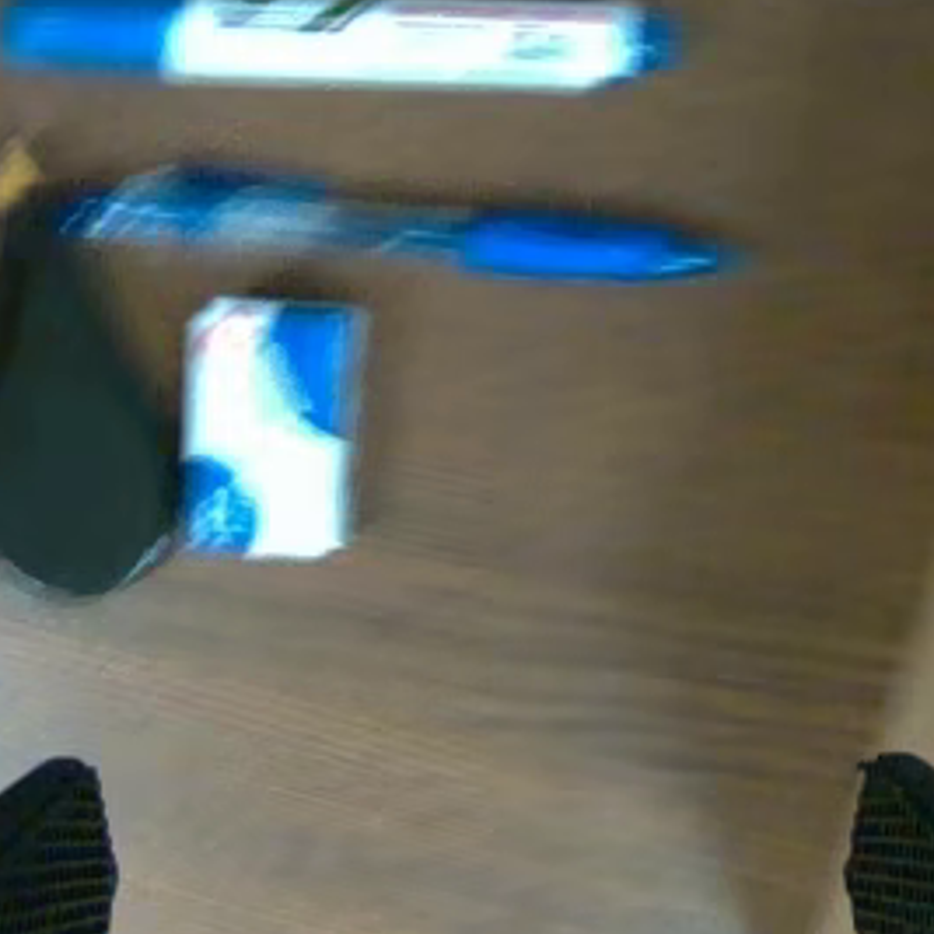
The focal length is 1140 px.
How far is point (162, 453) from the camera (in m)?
0.243
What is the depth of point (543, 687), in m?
0.258
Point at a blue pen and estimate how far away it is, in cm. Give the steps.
Pixel: (187, 204)
Edge pixels: (80, 197), (725, 254)
Size in pixels = sqrt((725 - 80)^2 + (254 - 197)^2) = 648 px
Actual size ≈ 14.3 cm
Distance from the camera = focal length * actual size / size in pixels = 1140 * 14.3 / 648 = 25.2 cm
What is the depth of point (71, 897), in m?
0.087
